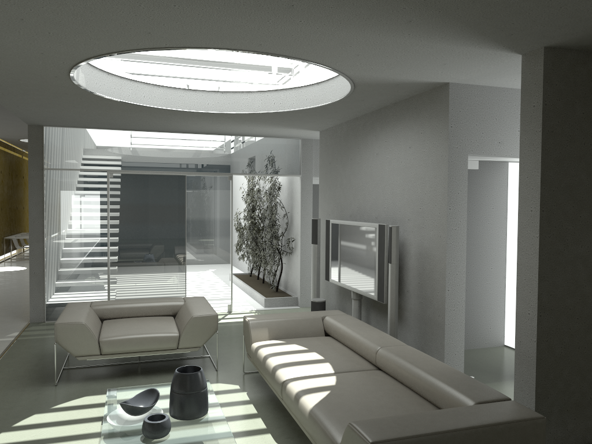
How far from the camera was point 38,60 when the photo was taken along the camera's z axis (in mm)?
3787

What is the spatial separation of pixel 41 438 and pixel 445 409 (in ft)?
9.11

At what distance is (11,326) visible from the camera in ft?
22.3

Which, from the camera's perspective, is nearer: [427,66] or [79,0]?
[79,0]

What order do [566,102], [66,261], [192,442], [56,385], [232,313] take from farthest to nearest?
[232,313]
[66,261]
[56,385]
[566,102]
[192,442]

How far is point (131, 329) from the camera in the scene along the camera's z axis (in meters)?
4.99

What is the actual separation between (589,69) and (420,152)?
1.60 m

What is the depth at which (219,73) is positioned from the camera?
5197 millimetres

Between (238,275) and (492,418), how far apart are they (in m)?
8.67

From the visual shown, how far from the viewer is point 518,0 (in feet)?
8.55

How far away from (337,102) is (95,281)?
14.3ft

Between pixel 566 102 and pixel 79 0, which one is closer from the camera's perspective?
pixel 79 0

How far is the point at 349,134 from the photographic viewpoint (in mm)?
6337

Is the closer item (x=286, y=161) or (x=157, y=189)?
(x=157, y=189)

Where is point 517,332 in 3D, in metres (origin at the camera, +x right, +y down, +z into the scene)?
(1.55, 0.77, 3.59)

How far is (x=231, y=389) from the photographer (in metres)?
4.57

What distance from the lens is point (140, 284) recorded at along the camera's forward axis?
24.3 ft

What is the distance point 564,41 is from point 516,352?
210 cm

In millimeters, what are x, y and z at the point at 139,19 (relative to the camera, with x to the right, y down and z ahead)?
(-888, -1151, 2911)

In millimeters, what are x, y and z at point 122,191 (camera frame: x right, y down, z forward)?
(-2473, -432, 7299)

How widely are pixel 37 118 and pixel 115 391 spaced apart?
3.98 meters

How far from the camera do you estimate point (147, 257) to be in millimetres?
7438

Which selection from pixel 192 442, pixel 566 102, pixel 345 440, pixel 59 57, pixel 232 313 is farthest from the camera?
pixel 232 313
